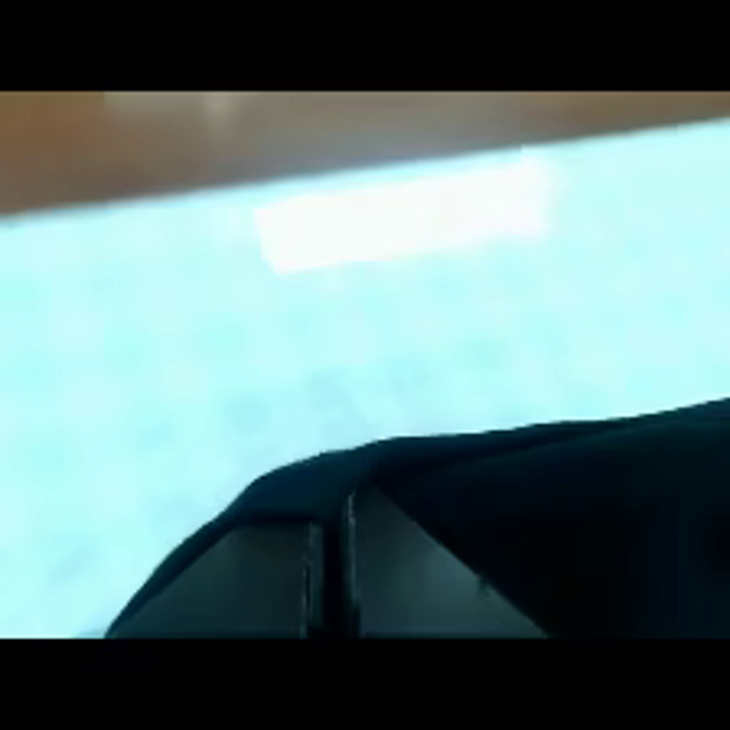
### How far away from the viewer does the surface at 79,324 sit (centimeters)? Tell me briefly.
The estimated depth of the surface at 79,324 from the camera is 60.6 cm.

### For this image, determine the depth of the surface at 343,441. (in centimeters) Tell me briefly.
The estimated depth of the surface at 343,441 from the camera is 60.0 cm.

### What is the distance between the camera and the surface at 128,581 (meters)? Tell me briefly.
The distance from the camera to the surface at 128,581 is 0.535 m.

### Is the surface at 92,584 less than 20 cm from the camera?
no

